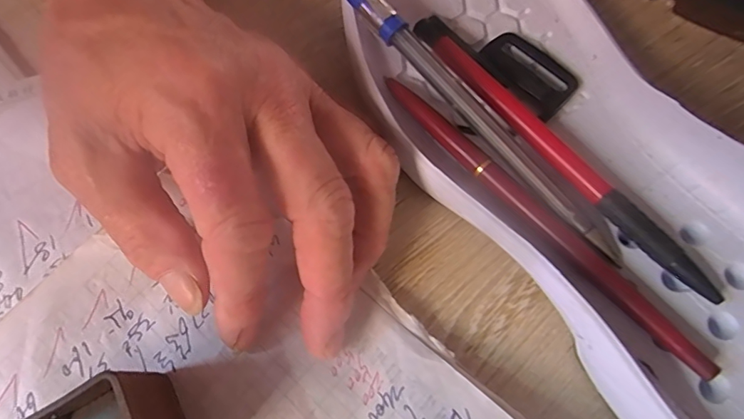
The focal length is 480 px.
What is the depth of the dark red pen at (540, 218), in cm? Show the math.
Edge pixels: (386, 77), (714, 376)
True size across the view ≈ 15.2 cm
Size in pixels = √((714 − 386)² + (376 − 77)²) = 444 px
Distance = focal length × true size / size in pixels = 480 × 15.2 / 444 = 16.4 cm
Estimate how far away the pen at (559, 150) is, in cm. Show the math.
Edge pixels: (421, 21), (719, 304)
True size across the view ≈ 14.5 cm
Size in pixels = √((719 − 421)² + (304 − 21)²) = 411 px
Distance = focal length × true size / size in pixels = 480 × 14.5 / 411 = 16.9 cm
